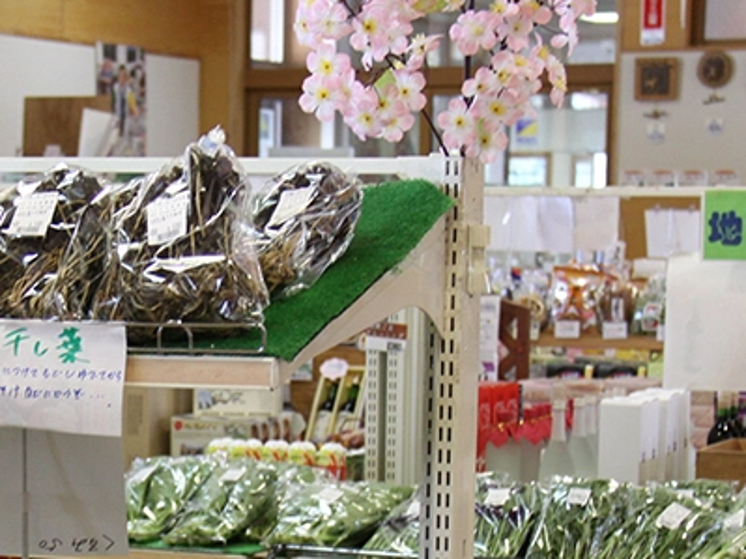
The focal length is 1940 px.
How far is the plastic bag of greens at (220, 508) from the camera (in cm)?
518.8
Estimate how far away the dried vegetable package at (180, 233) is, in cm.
215.8
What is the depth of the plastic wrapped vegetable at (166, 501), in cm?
539.1
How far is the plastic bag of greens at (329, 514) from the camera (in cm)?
510.9
